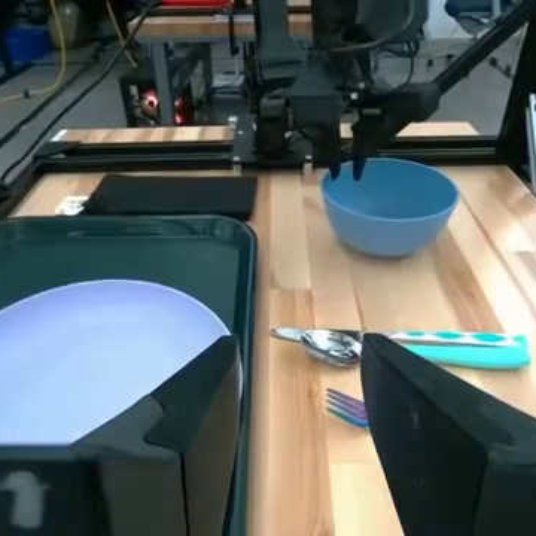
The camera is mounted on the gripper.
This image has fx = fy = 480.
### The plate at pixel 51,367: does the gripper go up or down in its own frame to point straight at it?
down

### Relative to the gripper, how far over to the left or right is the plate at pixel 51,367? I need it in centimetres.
19.3 centimetres left

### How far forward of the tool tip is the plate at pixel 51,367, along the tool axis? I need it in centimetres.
26.7 centimetres

